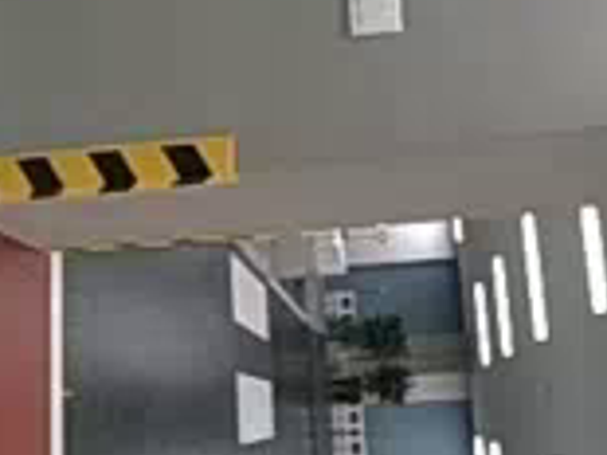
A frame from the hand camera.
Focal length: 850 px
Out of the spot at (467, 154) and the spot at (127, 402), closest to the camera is the spot at (467, 154).
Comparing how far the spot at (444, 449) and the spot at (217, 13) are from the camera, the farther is the spot at (444, 449).
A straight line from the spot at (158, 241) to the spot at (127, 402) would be 1.28 metres long.
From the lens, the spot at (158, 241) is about 2.80 metres away.
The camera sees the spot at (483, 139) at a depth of 1.98 metres.
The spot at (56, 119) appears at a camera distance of 2.09 metres.
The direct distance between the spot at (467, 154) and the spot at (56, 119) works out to 1.01 metres.
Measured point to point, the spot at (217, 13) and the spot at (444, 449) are 10.27 metres apart.
